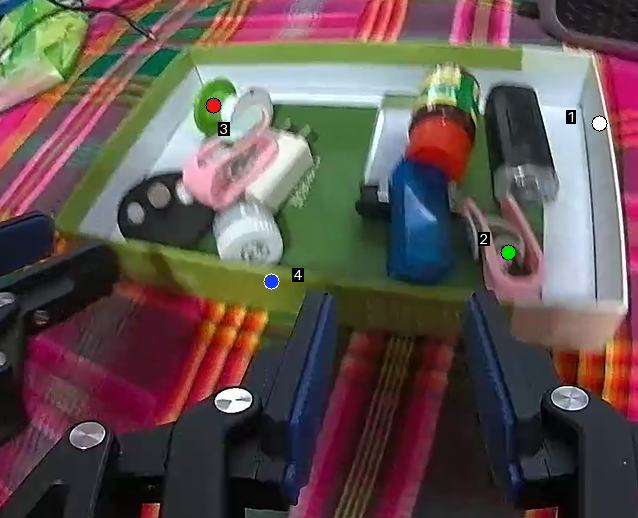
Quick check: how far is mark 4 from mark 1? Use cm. approx 15.4 cm
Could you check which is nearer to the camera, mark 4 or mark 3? Mark 4 is closer to the camera.
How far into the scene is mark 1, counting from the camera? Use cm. About 18.6 cm from the camera.
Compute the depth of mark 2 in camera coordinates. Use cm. Roughly 17.5 cm from the viewpoint.
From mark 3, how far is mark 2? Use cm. About 16.9 cm apart.
